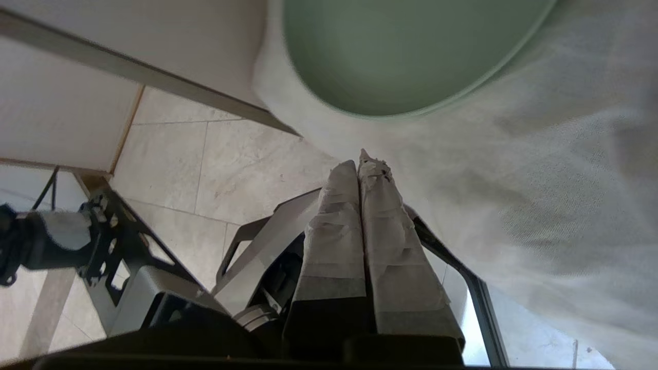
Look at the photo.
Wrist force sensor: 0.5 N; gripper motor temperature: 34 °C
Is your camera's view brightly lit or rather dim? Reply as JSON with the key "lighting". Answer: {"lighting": "rather dim"}
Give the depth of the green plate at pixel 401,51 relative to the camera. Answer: around 22.5 cm
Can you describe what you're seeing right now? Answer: My two gripper fingers, wrapped in worn tape, are pointing towards a round green dish on a white cloth, with a tiled floor visible below and part of another mechanical device at the left.
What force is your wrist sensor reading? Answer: My wrist force sensor is reading 0.5 N.
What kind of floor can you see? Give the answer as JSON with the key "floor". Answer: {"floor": "beige tiles"}
